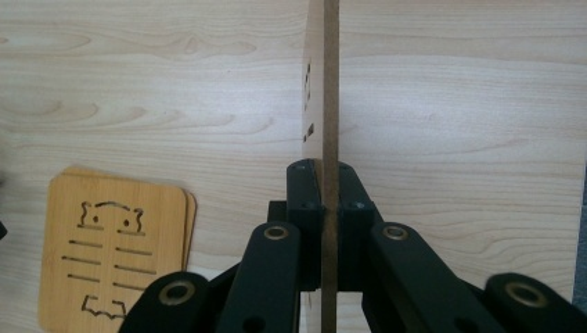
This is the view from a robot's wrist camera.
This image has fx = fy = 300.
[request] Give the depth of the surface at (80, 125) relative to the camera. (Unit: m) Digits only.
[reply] 0.276
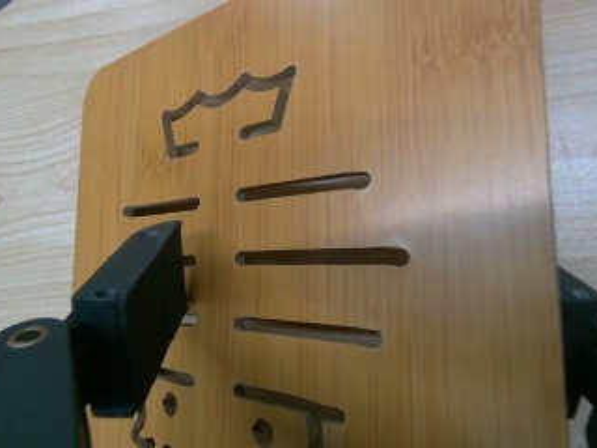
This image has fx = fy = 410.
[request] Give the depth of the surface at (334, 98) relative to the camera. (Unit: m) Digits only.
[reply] 0.085
